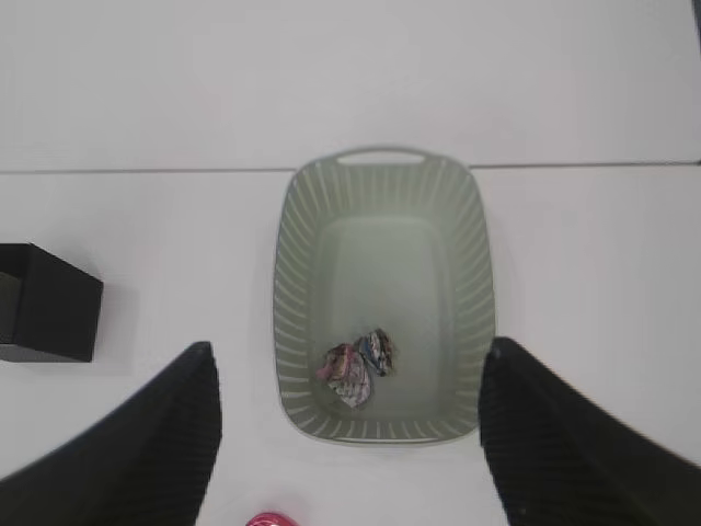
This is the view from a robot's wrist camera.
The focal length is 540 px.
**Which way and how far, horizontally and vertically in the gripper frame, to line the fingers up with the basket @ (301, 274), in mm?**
Left by 34 millimetres and down by 142 millimetres.

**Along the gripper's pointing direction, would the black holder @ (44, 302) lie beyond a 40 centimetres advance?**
Nope.

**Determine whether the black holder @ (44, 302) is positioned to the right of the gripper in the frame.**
Nope.

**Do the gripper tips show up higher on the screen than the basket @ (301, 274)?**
Nope.

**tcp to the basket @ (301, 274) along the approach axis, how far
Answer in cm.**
30.8 centimetres.

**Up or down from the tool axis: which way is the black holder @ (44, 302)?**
Down.

